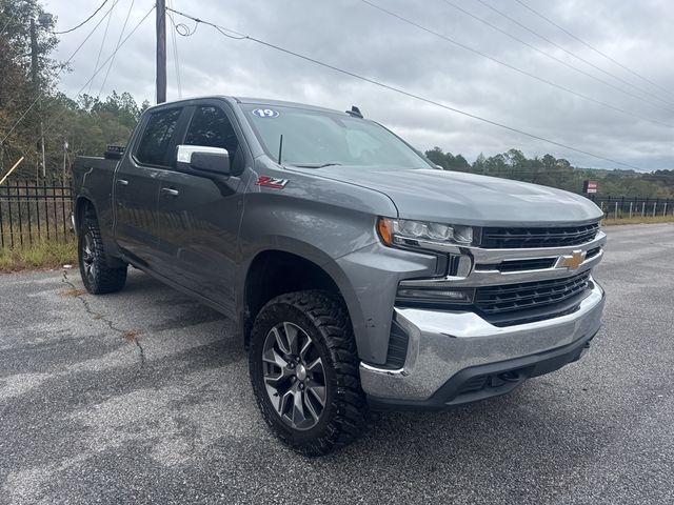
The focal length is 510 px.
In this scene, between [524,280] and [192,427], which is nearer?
[524,280]

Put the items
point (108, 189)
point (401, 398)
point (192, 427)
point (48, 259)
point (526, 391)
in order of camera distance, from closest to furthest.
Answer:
point (401, 398) → point (192, 427) → point (526, 391) → point (108, 189) → point (48, 259)

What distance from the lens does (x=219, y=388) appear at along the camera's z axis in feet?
11.3

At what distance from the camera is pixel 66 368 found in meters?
3.70

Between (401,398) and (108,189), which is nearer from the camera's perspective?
(401,398)

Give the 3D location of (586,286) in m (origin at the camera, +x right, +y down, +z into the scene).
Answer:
(1.52, 0.21, 3.08)

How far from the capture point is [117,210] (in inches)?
188

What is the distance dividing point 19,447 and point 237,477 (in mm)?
1199

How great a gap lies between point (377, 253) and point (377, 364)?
0.50 metres

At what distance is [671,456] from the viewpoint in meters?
2.80

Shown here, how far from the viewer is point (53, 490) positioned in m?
2.31

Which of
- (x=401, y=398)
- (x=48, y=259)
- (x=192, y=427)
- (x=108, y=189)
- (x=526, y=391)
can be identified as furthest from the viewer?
(x=48, y=259)

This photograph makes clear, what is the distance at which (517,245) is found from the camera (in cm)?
238

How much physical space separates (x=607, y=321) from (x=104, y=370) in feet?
16.4

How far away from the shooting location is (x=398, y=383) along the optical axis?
7.24 ft

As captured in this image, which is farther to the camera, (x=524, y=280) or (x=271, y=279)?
(x=271, y=279)

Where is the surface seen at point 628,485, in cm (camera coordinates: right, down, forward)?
(144, 116, 251)

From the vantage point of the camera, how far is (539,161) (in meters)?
39.6

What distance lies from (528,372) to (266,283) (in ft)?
5.06

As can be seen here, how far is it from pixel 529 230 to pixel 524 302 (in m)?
0.36

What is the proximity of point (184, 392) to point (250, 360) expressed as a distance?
0.73 meters

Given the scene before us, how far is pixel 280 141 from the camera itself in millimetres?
3242

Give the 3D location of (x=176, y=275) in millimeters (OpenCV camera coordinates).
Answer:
(-1239, 175, 3904)
